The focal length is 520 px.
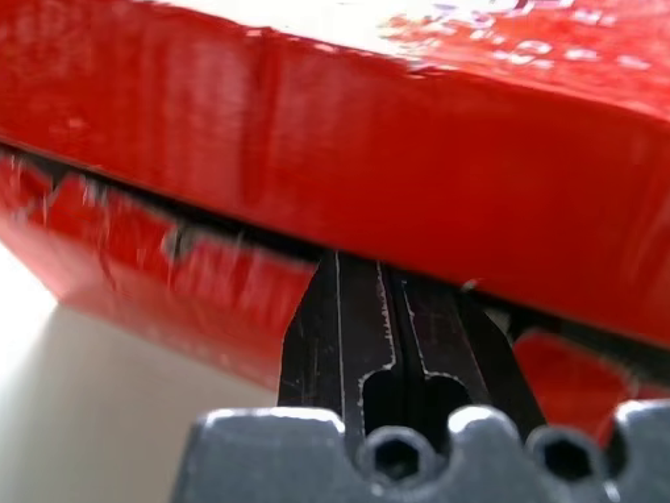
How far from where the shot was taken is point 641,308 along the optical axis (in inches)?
3.02

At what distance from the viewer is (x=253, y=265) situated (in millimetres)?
94

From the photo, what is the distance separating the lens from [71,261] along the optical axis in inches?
4.62

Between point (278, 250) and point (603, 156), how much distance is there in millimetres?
52

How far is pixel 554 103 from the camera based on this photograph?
0.207 feet

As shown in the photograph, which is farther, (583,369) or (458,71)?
(583,369)

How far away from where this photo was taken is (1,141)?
9.1 cm

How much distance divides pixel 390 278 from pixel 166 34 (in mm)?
45

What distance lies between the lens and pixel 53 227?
0.10m

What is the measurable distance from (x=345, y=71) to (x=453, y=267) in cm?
3.1

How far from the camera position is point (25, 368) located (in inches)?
5.77

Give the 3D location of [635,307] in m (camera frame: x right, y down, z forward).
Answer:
(0.044, 0.008, 0.077)

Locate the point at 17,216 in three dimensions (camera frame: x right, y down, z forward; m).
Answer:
(-0.065, -0.007, 0.106)

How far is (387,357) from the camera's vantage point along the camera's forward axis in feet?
0.21

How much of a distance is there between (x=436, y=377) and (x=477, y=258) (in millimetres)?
19

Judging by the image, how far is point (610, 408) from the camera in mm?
92

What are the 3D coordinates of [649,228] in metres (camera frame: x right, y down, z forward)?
(0.044, -0.003, 0.072)

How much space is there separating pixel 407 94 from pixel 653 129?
0.03 m

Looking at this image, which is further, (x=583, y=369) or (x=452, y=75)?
(x=583, y=369)

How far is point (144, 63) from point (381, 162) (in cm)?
3.6
